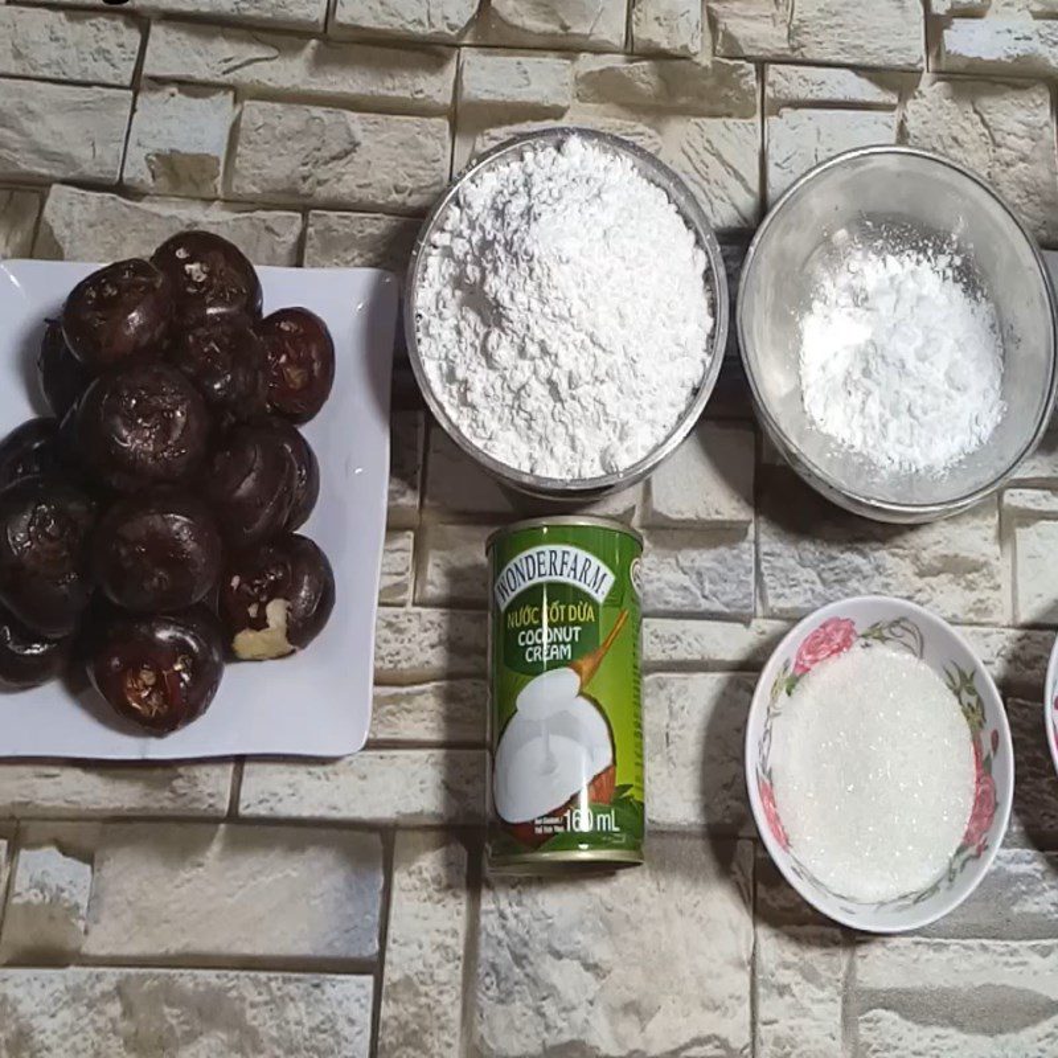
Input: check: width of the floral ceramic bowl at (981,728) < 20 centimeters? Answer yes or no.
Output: yes
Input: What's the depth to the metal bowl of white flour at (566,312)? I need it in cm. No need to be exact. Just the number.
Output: 47
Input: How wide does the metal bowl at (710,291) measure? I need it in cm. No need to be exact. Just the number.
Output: 10
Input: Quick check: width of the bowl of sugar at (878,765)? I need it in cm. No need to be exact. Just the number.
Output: 9
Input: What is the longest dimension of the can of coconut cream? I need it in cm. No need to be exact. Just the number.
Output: 9
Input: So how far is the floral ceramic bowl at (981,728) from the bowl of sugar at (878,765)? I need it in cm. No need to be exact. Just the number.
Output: 3
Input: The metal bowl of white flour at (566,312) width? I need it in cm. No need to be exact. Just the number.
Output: 10
